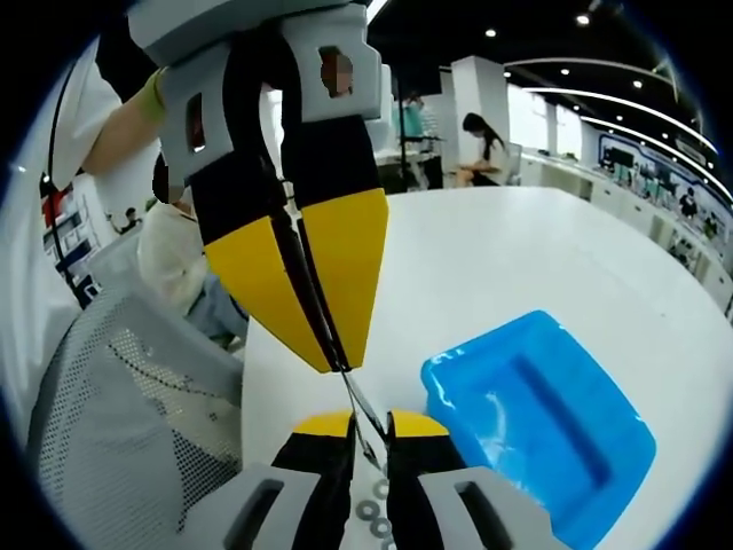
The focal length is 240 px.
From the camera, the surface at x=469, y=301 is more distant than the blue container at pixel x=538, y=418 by 125 mm.
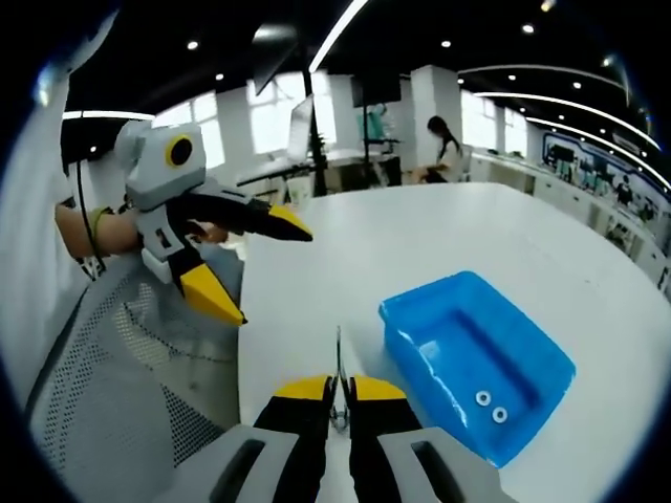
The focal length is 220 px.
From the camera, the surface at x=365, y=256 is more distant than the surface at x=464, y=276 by 151 mm.
